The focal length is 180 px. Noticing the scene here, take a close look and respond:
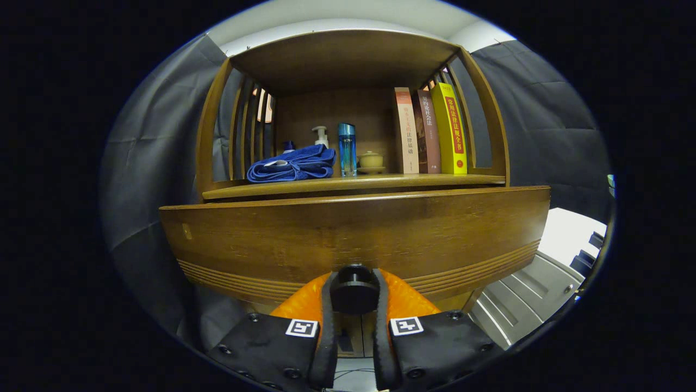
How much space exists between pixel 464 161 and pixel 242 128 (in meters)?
0.57

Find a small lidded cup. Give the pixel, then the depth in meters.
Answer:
(371, 159), 0.512 meters

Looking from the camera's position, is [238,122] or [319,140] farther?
[319,140]

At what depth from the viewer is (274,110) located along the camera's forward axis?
54.5 centimetres

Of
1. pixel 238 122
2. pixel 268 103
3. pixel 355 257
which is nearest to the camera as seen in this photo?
pixel 355 257

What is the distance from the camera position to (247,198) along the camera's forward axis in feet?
0.84

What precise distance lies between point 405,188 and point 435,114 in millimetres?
330

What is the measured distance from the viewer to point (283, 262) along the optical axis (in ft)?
0.51

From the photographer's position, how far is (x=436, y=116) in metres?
0.39

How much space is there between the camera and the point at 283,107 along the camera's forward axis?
0.56m

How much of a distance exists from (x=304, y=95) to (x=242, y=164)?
1.345 feet

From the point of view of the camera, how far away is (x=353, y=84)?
1.706 ft

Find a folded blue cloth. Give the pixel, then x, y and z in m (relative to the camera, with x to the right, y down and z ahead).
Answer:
(293, 165), at (-0.119, -0.088, 0.340)

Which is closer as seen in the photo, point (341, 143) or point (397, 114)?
point (397, 114)

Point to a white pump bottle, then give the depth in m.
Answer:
(321, 136), 0.550 m

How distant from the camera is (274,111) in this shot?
0.55 metres

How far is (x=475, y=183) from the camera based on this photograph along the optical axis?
0.793 feet

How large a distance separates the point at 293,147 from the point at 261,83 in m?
0.31

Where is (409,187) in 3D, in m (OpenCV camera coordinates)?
(0.081, -0.026, 0.246)

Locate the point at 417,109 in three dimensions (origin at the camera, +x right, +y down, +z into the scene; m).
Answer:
(0.186, -0.308, 0.423)

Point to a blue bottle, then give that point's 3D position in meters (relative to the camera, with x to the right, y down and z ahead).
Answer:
(347,148), at (-0.017, -0.195, 0.535)
